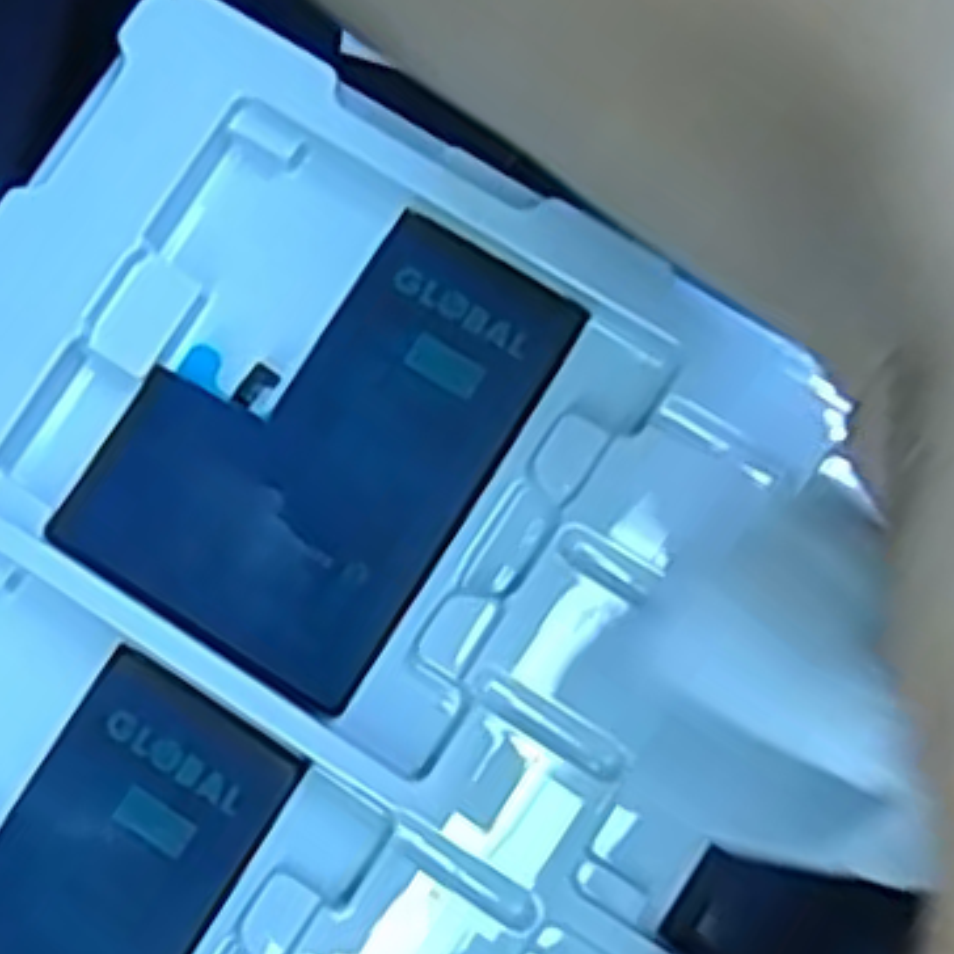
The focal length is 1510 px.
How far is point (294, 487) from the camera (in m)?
0.28
